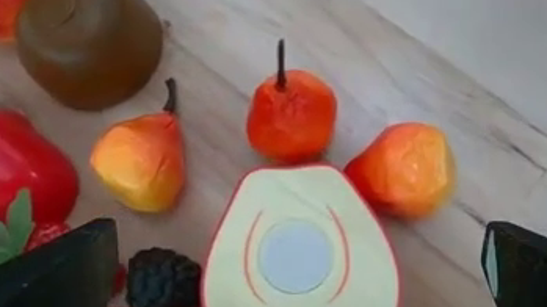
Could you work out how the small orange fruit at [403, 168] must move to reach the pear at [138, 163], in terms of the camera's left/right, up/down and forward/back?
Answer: 0.079m left; 0.001m up; 0.014m forward.
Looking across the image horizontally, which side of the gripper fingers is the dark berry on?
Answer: Left.
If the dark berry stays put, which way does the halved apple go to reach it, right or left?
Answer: Left.
